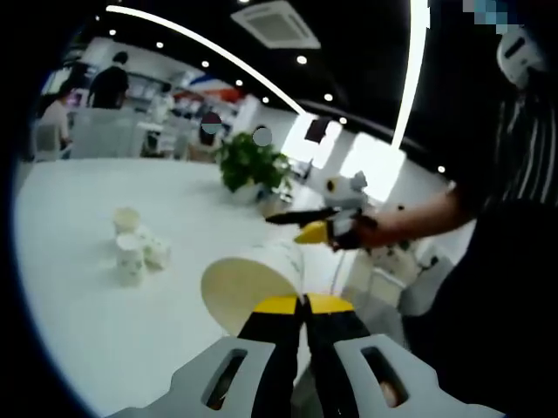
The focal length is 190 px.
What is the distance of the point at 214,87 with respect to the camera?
394.1cm

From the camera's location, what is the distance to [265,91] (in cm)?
492.6

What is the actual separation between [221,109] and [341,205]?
5.629 m

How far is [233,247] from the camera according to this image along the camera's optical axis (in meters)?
0.502

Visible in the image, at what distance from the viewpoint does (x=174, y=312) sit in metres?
0.236

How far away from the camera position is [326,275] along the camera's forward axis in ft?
1.876

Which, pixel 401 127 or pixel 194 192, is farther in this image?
pixel 401 127

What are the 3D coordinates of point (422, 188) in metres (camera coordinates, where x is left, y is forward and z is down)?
(-3.541, 4.464, -0.741)

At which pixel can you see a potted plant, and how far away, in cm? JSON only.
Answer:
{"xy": [250, 166], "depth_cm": 70.2}

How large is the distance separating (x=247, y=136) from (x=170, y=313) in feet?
2.460

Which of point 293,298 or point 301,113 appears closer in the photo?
point 293,298

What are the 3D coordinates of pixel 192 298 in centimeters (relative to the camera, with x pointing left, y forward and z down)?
(20.4, 28.5, 16.0)

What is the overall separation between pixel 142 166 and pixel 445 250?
558.2 centimetres

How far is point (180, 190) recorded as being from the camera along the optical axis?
65.8 cm

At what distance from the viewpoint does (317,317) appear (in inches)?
3.18

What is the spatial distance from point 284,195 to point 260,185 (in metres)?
0.126

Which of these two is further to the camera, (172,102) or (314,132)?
(172,102)

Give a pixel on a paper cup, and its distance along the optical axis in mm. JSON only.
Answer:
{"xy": [249, 288], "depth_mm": 98}

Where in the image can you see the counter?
(78, 322)

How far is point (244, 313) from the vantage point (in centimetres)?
10.2
